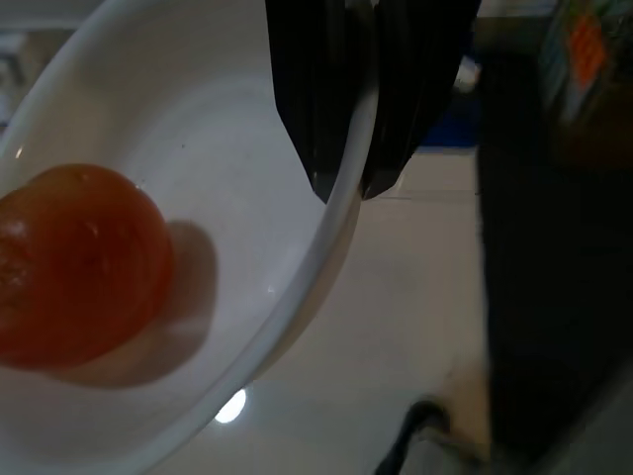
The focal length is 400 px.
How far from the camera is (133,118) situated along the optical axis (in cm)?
17.4

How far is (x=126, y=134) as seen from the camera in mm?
175

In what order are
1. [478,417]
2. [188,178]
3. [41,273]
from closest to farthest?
[41,273]
[188,178]
[478,417]

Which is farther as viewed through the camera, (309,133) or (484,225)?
(484,225)

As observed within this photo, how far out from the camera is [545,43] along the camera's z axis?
3.423ft

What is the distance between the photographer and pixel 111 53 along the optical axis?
16.3 cm

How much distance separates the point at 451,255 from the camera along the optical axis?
2.720ft

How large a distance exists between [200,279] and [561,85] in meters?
1.142

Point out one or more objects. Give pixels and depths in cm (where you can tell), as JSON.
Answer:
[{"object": "orange-red rounded fruit", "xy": [74, 267], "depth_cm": 11.3}, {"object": "white bowl", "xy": [247, 326]}]

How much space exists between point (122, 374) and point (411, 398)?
744mm

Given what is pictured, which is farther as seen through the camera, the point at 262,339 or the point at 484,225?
the point at 484,225

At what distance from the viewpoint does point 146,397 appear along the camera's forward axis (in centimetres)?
12.4

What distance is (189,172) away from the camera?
6.32 inches

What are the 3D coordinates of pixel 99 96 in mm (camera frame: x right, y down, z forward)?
(-92, -58, 171)

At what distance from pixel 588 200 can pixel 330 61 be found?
40.76 inches

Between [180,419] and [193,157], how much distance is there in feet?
0.354

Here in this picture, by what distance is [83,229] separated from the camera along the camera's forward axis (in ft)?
0.377

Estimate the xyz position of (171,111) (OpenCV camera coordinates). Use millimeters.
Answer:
(-61, -51, 169)
